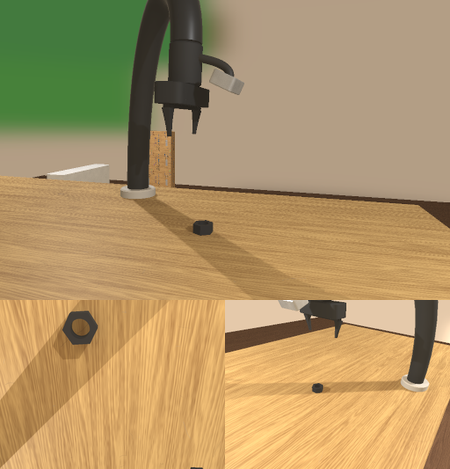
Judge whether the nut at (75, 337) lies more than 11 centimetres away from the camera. yes
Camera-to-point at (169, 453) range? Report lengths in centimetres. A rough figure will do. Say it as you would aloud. thirty-two centimetres
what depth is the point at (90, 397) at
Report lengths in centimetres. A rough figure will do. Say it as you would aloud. twenty-eight centimetres
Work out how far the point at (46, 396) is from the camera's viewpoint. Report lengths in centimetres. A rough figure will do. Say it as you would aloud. twenty-eight centimetres
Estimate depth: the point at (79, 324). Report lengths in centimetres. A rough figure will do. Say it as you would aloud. twenty-four centimetres
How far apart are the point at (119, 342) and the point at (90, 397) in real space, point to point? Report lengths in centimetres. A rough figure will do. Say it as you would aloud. eight centimetres
